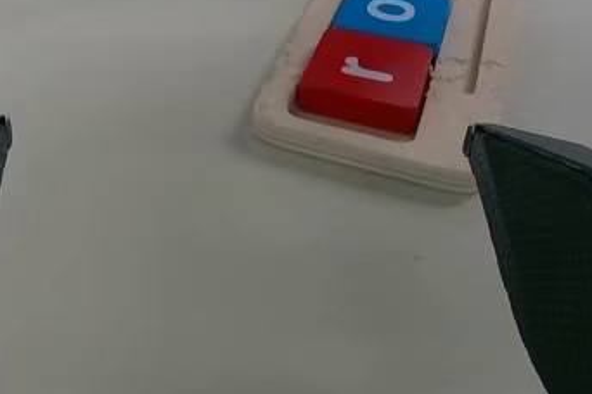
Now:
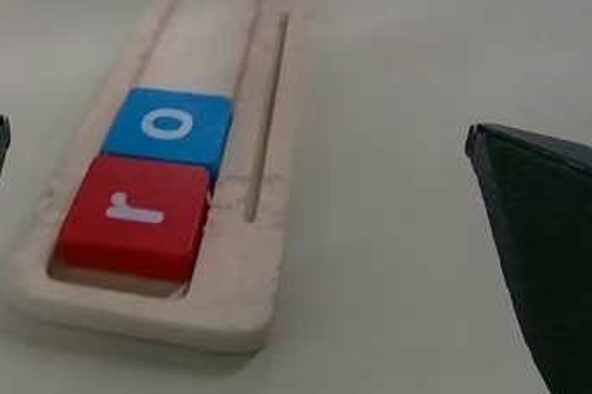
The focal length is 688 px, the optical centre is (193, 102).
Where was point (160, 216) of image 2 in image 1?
[389, 77]
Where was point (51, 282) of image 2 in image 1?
[292, 117]
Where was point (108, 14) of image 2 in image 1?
out of view
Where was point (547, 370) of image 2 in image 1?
on the gripper
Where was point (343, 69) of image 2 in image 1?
out of view
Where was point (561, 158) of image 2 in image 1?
on the gripper
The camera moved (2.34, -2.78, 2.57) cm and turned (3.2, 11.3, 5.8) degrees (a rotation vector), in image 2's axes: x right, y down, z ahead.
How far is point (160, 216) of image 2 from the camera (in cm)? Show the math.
In image 1: (389, 77)
Lens distortion: small
With the camera's turn undone = (389, 77) rotated by (-3.2, -11.3, -5.8) degrees = (247, 103)
Shift in y = 103 − 216 = -113 px
Pixels from centre = 103 − 102 = 1 px
Depth = (focal length × move down − pixels from centre × move ahead) ÷ shift = (688 × (-2.78) − 1 × 2.57) ÷ (-113) = (-1912.64 − 2.57) ÷ (-113) = -1915.21 ÷ (-113) = 16.9 cm
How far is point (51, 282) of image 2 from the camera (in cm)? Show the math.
In image 1: (292, 117)
Lens distortion: small
With the camera's turn undone = (292, 117) rotated by (-3.2, -11.3, -5.8) degrees = (159, 152)
Shift in y = 152 − 282 = -130 px
Pixels from centre = 152 − 102 = 50 px
Depth = (focal length × move down − pixels from centre × move ahead) ÷ shift = (688 × (-2.78) − 50 × 2.57) ÷ (-130) = (-1912.64 − 128.5) ÷ (-130) = -2041.14 ÷ (-130) = 15.7 cm
